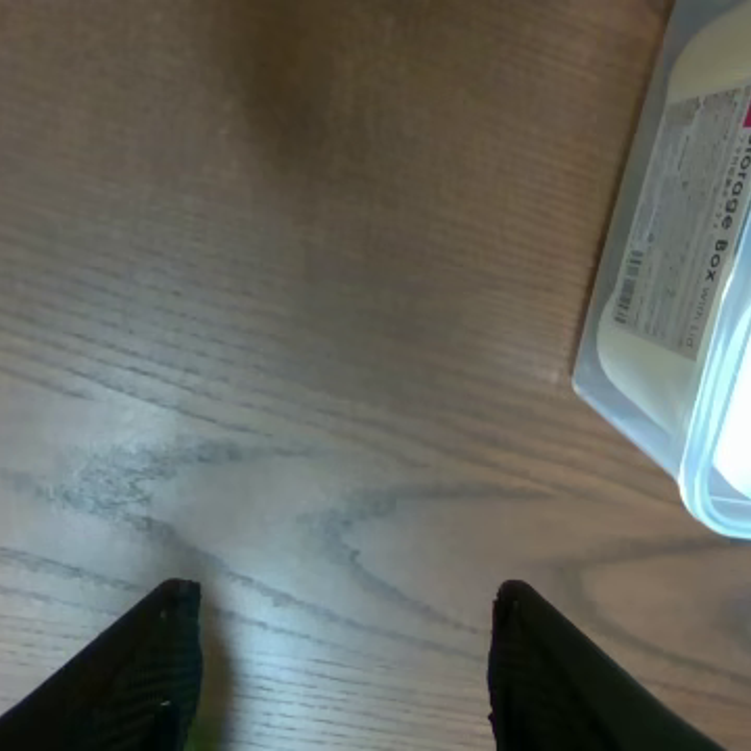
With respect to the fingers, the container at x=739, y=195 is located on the right.
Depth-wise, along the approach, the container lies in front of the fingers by 4.6 inches.
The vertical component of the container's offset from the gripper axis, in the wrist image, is 1.5 inches up.
